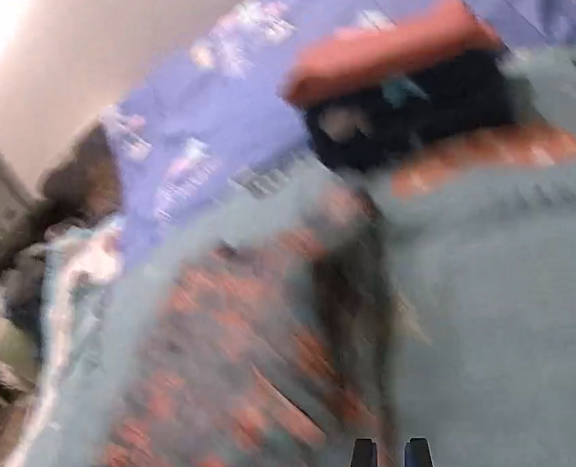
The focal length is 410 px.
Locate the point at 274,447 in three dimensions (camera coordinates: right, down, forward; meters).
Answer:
(-0.008, 0.083, 0.149)

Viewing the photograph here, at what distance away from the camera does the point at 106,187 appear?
1.445 meters

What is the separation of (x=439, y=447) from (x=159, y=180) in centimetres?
123.1

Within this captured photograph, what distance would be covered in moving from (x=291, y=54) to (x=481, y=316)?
103.2cm

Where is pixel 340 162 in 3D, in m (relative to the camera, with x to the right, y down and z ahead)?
(0.047, -0.067, 0.388)

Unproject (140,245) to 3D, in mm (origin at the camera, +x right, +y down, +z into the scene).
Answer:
(-421, 14, 1129)

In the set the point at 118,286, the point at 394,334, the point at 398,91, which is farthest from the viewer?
the point at 118,286

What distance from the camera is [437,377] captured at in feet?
0.522

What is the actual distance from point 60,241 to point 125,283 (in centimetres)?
69.8

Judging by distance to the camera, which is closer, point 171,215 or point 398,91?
point 398,91

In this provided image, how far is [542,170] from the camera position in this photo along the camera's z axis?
24.2cm

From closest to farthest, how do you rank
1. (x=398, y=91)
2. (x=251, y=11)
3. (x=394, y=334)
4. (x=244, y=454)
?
1. (x=244, y=454)
2. (x=394, y=334)
3. (x=398, y=91)
4. (x=251, y=11)

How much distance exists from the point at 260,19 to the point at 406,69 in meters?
1.026

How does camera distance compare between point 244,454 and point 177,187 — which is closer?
point 244,454

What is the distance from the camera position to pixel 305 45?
1037 mm

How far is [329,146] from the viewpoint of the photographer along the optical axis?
1.275 feet

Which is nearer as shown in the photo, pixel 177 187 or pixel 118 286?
pixel 118 286

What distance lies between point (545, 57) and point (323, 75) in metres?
0.408

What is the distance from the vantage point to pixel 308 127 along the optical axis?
388mm

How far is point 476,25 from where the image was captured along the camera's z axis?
291mm

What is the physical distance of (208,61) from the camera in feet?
4.133

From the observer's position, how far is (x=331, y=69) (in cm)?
34.7

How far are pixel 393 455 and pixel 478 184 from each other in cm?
19.4
